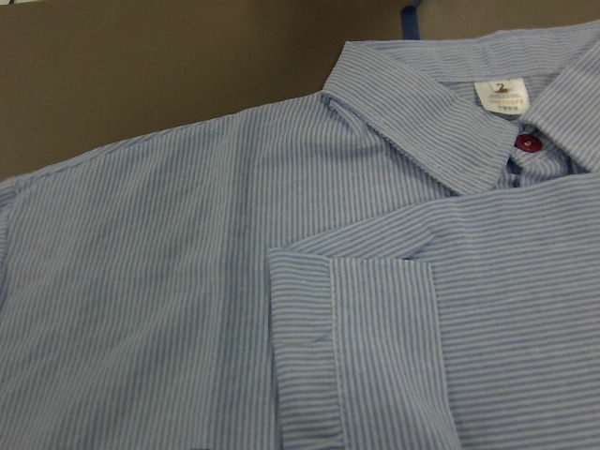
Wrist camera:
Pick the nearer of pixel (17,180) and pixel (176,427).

pixel (176,427)

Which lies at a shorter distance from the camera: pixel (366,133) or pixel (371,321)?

pixel (371,321)

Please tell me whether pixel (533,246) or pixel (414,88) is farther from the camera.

pixel (414,88)

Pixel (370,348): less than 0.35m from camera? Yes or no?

yes

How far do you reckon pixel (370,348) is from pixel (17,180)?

about 0.207m

